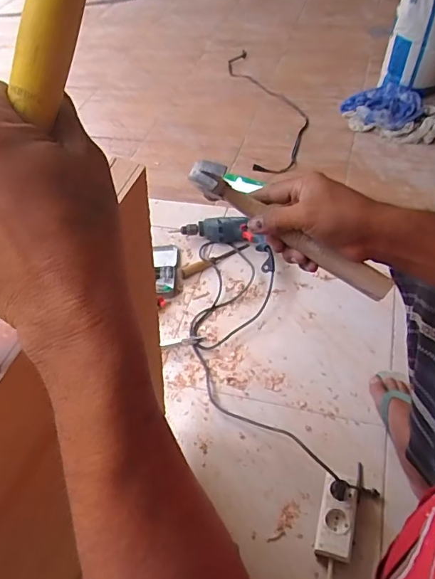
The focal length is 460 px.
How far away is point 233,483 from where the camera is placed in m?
0.88

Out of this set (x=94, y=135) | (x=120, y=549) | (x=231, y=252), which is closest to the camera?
(x=120, y=549)

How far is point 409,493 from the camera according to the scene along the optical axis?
0.83 m

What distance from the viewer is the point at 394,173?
1.52 metres

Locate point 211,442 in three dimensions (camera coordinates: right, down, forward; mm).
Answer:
(-13, 311, 931)

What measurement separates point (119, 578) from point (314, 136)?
1.75 m

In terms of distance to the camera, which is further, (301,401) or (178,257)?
(178,257)

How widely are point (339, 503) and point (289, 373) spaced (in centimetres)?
29.2

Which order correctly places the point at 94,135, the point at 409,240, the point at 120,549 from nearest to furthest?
1. the point at 120,549
2. the point at 409,240
3. the point at 94,135

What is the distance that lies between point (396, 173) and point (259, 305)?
0.74 meters

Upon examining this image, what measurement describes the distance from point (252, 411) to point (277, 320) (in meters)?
0.24

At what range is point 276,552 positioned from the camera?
79.0 centimetres

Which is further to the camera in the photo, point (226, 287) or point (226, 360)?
point (226, 287)

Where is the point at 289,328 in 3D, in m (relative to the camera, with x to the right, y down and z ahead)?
(0.172, 0.094, 1.096)

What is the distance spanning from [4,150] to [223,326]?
938 mm

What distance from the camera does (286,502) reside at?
842mm

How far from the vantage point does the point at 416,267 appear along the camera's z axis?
0.46 metres

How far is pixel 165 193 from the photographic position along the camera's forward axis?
1.59 m

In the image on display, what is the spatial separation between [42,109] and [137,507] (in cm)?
20.3

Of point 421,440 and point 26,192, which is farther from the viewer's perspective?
point 421,440

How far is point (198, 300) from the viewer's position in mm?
1183

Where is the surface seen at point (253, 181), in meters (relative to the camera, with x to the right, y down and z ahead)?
(0.118, -0.354, 1.504)

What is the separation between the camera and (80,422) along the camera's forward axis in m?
0.22
